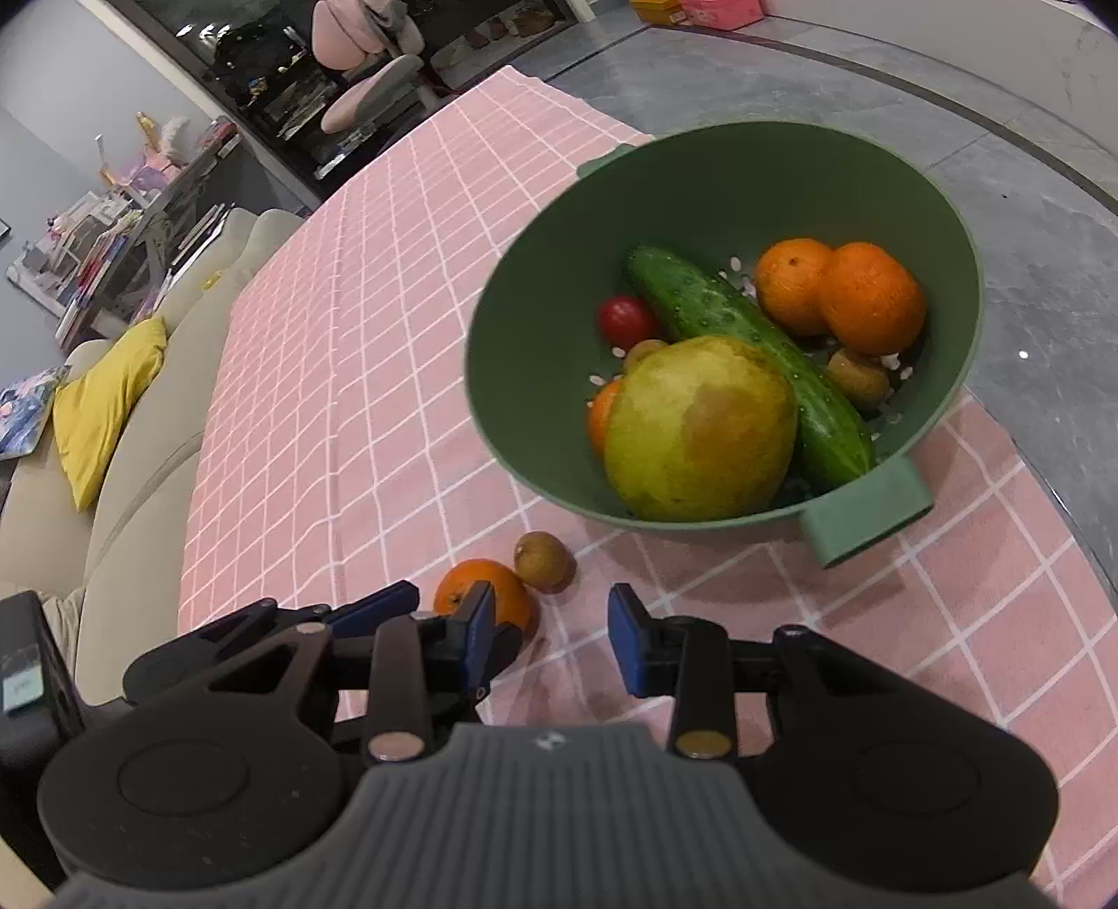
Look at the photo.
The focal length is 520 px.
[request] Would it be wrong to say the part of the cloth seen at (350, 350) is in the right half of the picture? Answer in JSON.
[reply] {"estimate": "yes"}
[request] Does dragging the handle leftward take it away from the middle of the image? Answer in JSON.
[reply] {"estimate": "no"}
